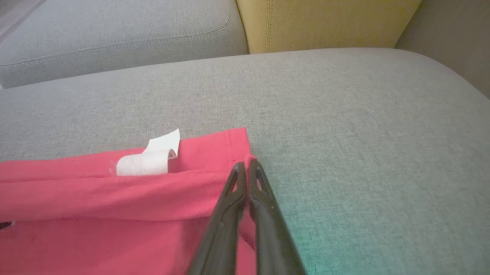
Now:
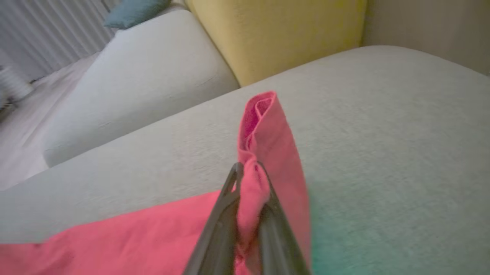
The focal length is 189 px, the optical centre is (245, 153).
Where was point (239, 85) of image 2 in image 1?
[248, 50]
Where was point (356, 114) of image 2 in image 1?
[382, 138]
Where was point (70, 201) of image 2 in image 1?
out of view
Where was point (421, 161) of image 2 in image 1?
[440, 227]
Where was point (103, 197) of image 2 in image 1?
[36, 156]
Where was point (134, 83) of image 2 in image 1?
[121, 8]
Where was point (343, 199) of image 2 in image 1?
[338, 254]
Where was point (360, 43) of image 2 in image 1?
[395, 45]
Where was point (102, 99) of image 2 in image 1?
[77, 17]
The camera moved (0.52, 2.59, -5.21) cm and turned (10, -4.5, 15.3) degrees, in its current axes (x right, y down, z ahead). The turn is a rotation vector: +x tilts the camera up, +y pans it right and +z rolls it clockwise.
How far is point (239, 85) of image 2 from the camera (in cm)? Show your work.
Same point in image 1: (248, 50)
Lens distortion: small
Corrected for the turn = (248, 50) rotated by (-10, 4.5, -15.3) degrees = (241, 90)
Shift in y = 90 - 85 = 5 px, too small to triangulate
Depth by eye ≈ 52.7 cm
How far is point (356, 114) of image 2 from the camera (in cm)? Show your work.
Same point in image 1: (382, 138)
Lens distortion: small
Corrected for the turn = (382, 138) rotated by (-10, 4.5, -15.3) degrees = (398, 131)
Shift in x = 398 - 356 = 42 px
Pixels from centre = 398 - 245 = 153 px
Depth = (focal length × move right - pixels from centre × move ahead) / shift = (189 × 0.52 - 153 × (-5.21)) / 42 = (98.28 - (-797.13)) / 42 = 895.41 / 42 = 21.3 cm
